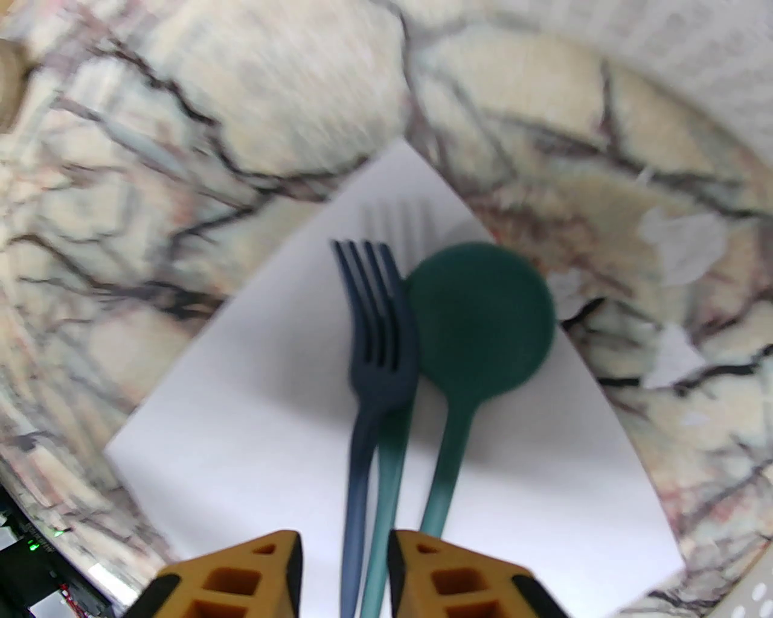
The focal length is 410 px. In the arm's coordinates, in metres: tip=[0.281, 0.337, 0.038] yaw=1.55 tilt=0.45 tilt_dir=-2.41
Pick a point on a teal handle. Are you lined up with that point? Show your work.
Teal handle: pixel (386, 483)
Going straight down, the gripper lands at: (389, 452)
Error right in the image ≈ -0.001 m
Error up in the image ≈ -0.011 m
Image right, in the arm's axes = (cos(yaw), sin(yaw)) = (cos(1.55), sin(1.55)) = (0.021, 1.000)
Image up, in the arm's axes = (-sin(yaw), cos(yaw)) = (-1.000, 0.021)
Move = error right × image right + error up × image up = -0.001 × (0.021, 1.000) + (-0.011) × (-1.000, 0.021) = (0.011, -0.001) m
New position = tip + move = (0.281, 0.337) + (0.011, -0.001) = (0.292, 0.336) m
Distance to move = √(0.011² + (-0.001)²) = 0.011 m
Lined up (within 0.02 m)? 0.011 < 0.02, so yes
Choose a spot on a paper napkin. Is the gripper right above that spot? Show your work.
Paper napkin: pixel (241, 422)
Going straight down, the gripper lands at: (389, 452)
Error right in the image ≈ -0.055 m
Error up in the image ≈ 0.002 m
Image right, in the arm's axes = (cos(yaw), sin(yaw)) = (cos(1.55), sin(1.55)) = (0.021, 1.000)
Image up, in the arm's axes = (-sin(yaw), cos(yaw)) = (-1.000, 0.021)
Move = error right × image right + error up × image up = -0.055 × (0.021, 1.000) + 0.002 × (-1.000, 0.021) = (-0.003, -0.055) m
New position = tip + move = (0.281, 0.337) + (-0.003, -0.055) = (0.278, 0.282) m
Distance to move = √((-0.003)² + (-0.055)²) = 0.055 m
Lined up (within 0.02 m)? 0.055 ≥ 0.02, so no
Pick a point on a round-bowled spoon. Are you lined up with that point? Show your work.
Round-bowled spoon: pixel (483, 314)
Going straight down, the gripper lands at: (389, 452)
Error right in the image ≈ 0.025 m
Error up in the image ≈ 0.047 m
Image right, in the arm's axes = (cos(yaw), sin(yaw)) = (cos(1.55), sin(1.55)) = (0.021, 1.000)
Image up, in the arm's axes = (-sin(yaw), cos(yaw)) = (-1.000, 0.021)
Move = error right × image right + error up × image up = 0.025 × (0.021, 1.000) + 0.047 × (-1.000, 0.021) = (-0.046, 0.026) m
New position = tip + move = (0.281, 0.337) + (-0.046, 0.026) = (0.235, 0.363) m
Distance to move = √((-0.046)² + 0.026²) = 0.053 m
Lined up (within 0.02 m)? 0.053 ≥ 0.02, so no
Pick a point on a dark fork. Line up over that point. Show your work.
Dark fork: pixel (374, 326)
Going straight down, the gripper lands at: (389, 452)
Error right in the image ≈ -0.005 m
Error up in the image ≈ 0.041 m
Image right, in the arm's axes = (cos(yaw), sin(yaw)) = (cos(1.55), sin(1.55)) = (0.021, 1.000)
Image up, in the arm's axes = (-sin(yaw), cos(yaw)) = (-1.000, 0.021)
Move = error right × image right + error up × image up = -0.005 × (0.021, 1.000) + 0.041 × (-1.000, 0.021) = (-0.041, -0.004) m
New position = tip + move = (0.281, 0.337) + (-0.041, -0.004) = (0.240, 0.333) m
Distance to move = √((-0.041)² + (-0.004)²) = 0.041 m
Lined up already (within 0.02 m)? 0.041 ≥ 0.02, so no
